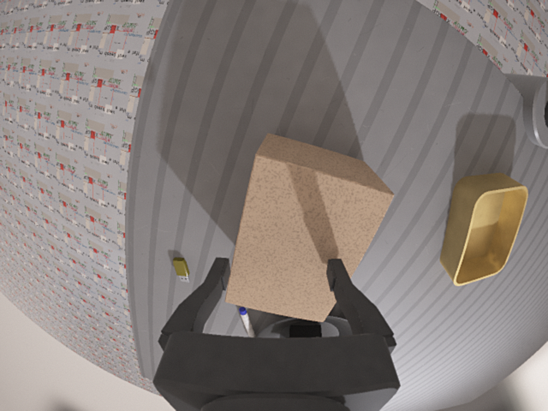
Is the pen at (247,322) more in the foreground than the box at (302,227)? Nope
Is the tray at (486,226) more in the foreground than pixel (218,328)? Yep
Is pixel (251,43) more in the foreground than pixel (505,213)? Yep
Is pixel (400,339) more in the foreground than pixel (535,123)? Nope
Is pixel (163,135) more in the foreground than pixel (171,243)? Yep
